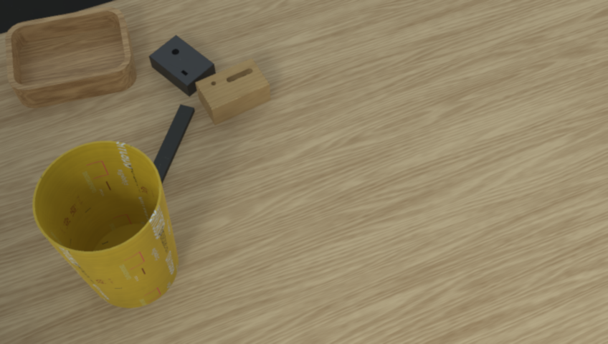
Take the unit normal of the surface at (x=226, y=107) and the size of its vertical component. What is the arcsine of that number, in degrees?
1

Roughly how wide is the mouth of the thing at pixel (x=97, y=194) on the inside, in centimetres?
10

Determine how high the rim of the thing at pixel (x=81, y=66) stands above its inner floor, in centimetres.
3

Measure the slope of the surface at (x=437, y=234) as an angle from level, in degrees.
0

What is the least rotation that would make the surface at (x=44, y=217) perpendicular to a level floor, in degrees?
2

